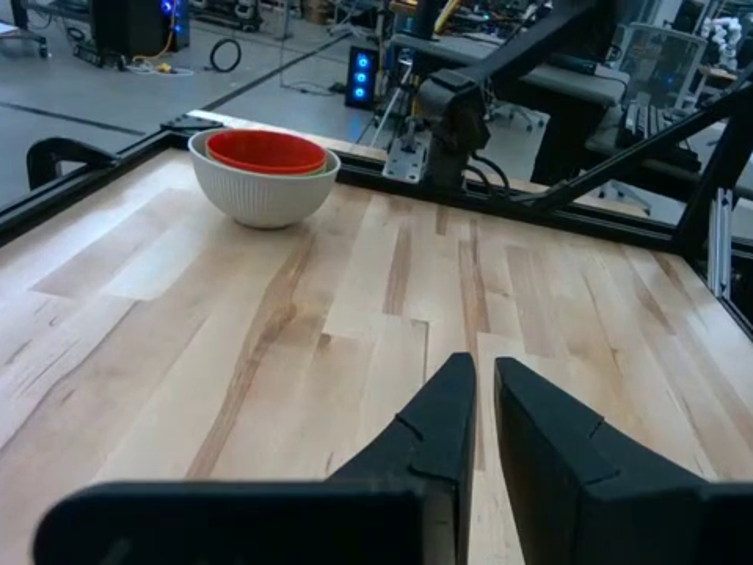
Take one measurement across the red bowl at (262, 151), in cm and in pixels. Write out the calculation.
Real size ≈ 12.1 cm
Edge pixels: (207, 147), (326, 157)
Size in pixels = √((326 - 207)² + (157 - 147)²) = 119 px
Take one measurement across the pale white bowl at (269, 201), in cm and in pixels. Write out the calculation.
Real size ≈ 12.5 cm
Edge pixels: (194, 172), (326, 194)
Size in pixels = √((326 - 194)² + (194 - 172)²) = 134 px
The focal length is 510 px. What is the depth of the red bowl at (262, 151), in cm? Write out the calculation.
Depth = focal length · real size / size in pixels = 510 · 12.1 / 119 = 51.9 cm
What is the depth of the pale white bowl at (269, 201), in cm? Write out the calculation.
Depth = focal length · real size / size in pixels = 510 · 12.5 / 134 = 47.6 cm
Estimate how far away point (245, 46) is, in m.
5.01
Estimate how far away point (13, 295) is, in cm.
37.0
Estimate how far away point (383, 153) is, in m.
0.80
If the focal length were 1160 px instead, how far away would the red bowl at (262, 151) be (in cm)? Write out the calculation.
Depth = focal length · real size / size in pixels = 1160 · 12.1 / 119 = 117.9 cm
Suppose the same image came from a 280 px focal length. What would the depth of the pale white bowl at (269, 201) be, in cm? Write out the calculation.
Depth = focal length · real size / size in pixels = 280 · 12.5 / 134 = 26.1 cm
